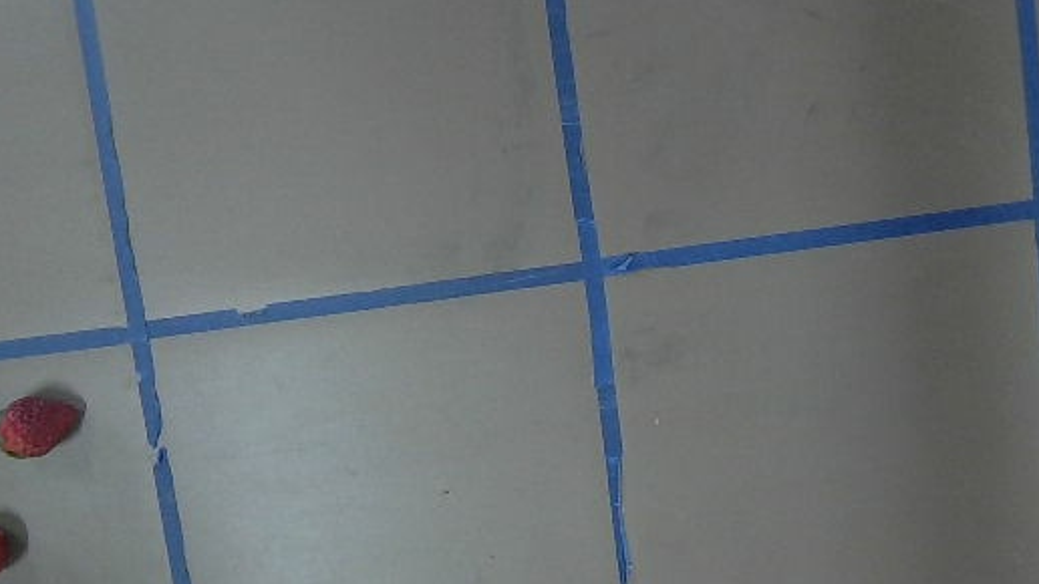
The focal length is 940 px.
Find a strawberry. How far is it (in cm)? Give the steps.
Position in the image: (35, 423)
Opposite edges: (19, 400), (54, 446)
Apparent span = √((54 - 19)² + (446 - 400)²) = 58 px
Actual span ≈ 3.0 cm
Depth = focal length · actual span / apparent span = 940 · 3.0 / 58 = 48.6 cm
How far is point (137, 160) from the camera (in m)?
0.487
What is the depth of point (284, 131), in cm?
48.5
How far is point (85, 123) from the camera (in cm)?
48.5
